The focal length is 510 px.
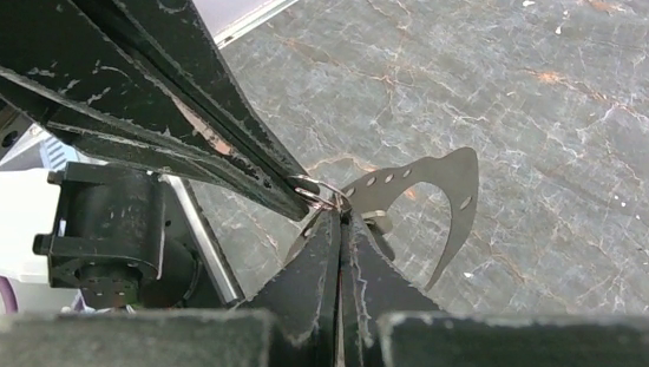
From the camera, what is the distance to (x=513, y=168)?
16.56 inches

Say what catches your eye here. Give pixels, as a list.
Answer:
- keyring [439, 189]

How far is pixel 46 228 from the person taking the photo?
322mm

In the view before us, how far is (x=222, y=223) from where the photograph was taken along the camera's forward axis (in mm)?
475

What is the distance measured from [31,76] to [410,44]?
45.2 centimetres

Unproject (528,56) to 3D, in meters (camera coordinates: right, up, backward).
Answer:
(0.192, 0.120, -0.467)

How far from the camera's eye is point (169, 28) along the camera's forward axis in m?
0.118

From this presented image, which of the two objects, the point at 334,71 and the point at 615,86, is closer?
the point at 615,86

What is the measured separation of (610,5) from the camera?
467 mm

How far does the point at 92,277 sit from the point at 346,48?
1.085 ft

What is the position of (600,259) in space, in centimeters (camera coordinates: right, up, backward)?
(20.5, -5.6, -37.0)

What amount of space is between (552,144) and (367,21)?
23.7cm

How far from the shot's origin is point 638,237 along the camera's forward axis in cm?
36.9

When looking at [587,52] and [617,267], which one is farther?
[587,52]

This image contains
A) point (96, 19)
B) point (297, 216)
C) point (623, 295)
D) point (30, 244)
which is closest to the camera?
point (96, 19)

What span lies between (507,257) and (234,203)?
0.809 feet

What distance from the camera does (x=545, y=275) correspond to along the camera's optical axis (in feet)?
1.231

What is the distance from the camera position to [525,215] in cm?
39.9
